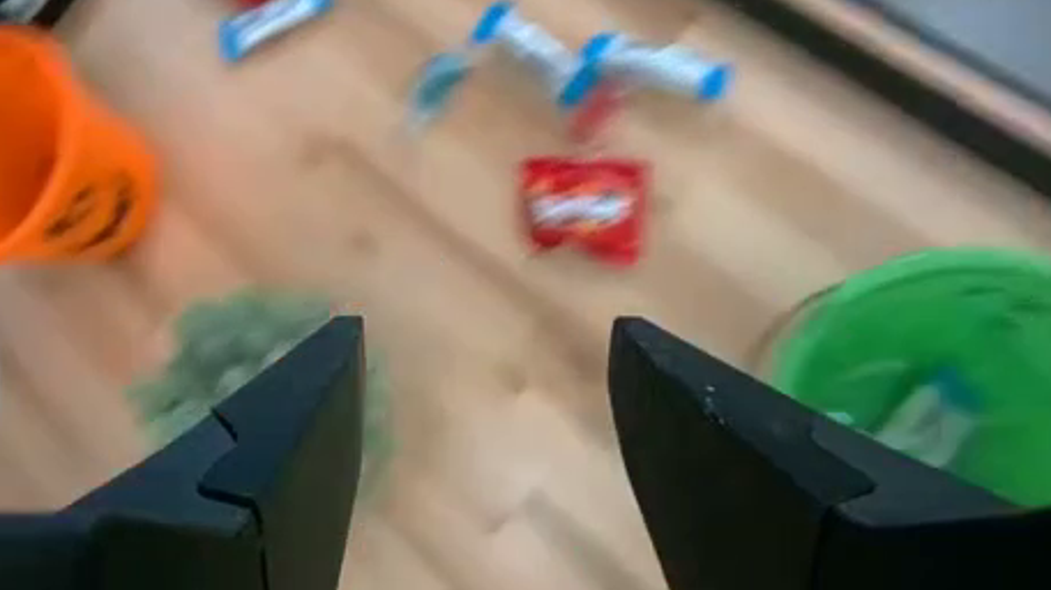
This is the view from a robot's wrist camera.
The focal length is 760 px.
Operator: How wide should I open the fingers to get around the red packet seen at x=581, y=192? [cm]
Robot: 7.6 cm, roughly.
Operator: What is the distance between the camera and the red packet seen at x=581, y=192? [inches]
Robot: That's 18.9 in.
